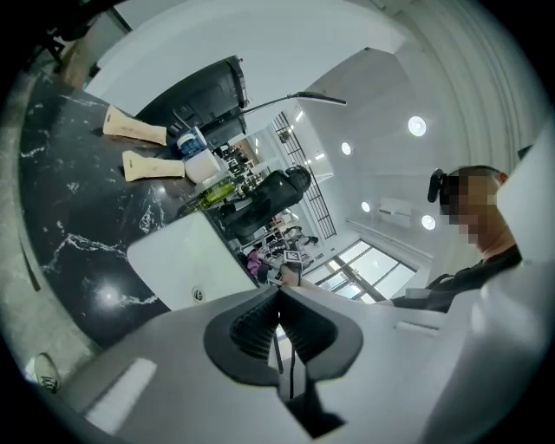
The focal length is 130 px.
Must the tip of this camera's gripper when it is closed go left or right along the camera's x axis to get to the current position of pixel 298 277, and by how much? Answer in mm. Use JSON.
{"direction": "right", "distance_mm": 68}

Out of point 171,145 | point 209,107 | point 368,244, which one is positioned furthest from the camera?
point 368,244

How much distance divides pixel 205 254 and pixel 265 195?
0.76 meters

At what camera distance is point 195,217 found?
13.73 inches

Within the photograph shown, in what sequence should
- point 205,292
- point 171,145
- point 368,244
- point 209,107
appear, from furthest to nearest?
point 368,244 → point 209,107 → point 205,292 → point 171,145

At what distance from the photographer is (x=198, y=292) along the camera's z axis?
0.36m

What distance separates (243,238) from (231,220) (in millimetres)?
176

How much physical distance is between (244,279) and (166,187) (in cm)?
38.8

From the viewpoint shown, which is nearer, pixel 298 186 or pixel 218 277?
pixel 218 277

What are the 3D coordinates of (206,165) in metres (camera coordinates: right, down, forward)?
(-0.218, -0.177, 0.363)

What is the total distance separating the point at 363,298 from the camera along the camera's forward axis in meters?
3.75

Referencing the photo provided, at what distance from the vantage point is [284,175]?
1060mm

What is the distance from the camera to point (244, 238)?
1.01 metres

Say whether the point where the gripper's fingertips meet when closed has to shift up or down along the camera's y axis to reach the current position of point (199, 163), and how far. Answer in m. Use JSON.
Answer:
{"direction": "up", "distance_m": 0.233}

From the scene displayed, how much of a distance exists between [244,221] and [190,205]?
71.6cm

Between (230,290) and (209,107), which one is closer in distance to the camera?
(230,290)

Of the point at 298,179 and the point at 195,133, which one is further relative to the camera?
the point at 298,179

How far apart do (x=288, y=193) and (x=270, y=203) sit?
0.520ft

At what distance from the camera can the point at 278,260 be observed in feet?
1.54

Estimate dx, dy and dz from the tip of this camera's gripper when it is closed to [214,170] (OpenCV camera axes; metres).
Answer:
(-0.210, -0.221, 0.278)

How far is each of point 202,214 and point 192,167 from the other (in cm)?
15.0

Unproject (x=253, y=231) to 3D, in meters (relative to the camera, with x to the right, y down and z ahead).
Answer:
(-0.180, 0.072, 1.007)

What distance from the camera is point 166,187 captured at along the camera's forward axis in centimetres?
23.2

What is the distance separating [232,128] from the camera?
1.52 meters

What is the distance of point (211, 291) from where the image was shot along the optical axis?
411 mm

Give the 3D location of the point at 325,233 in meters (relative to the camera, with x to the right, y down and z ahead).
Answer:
(2.589, 0.632, 6.706)

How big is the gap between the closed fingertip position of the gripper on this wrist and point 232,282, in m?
0.41
